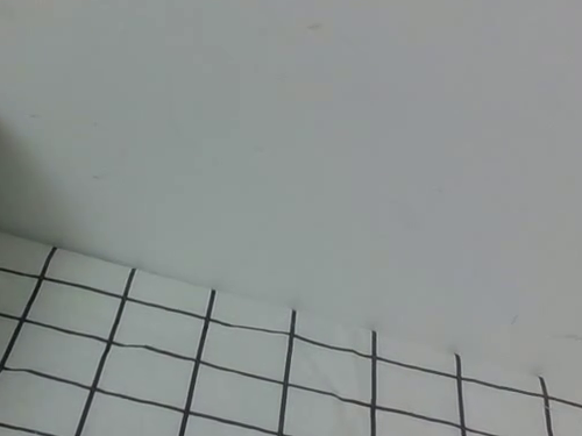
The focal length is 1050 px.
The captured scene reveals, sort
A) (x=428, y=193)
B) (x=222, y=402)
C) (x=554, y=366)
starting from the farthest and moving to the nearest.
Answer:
(x=554, y=366)
(x=428, y=193)
(x=222, y=402)

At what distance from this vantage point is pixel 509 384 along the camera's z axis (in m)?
0.602

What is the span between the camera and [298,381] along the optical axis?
55.6 cm

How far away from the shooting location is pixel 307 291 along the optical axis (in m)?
0.604

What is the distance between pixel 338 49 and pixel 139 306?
174 millimetres

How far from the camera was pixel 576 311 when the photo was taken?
1.950 feet

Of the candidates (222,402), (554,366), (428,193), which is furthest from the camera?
(554,366)

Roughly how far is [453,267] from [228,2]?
0.188 meters

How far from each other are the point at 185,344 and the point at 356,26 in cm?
18.4

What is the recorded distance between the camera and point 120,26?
1.749 feet

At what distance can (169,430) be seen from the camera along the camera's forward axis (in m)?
0.499

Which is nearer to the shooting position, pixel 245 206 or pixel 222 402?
pixel 222 402

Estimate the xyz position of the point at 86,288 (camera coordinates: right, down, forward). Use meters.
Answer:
(-0.113, 0.039, 0.577)

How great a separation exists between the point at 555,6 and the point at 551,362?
20.6 cm

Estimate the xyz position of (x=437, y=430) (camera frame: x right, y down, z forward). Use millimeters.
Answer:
(75, 111, 551)

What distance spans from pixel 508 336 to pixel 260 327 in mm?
139

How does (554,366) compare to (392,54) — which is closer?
(392,54)

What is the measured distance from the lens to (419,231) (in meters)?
0.578

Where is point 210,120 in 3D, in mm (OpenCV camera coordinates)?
(-42, -51, 555)

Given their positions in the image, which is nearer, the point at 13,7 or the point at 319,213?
the point at 13,7

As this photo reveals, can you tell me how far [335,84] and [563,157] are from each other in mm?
119

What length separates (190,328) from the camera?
572 millimetres

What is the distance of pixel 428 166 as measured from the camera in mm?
558
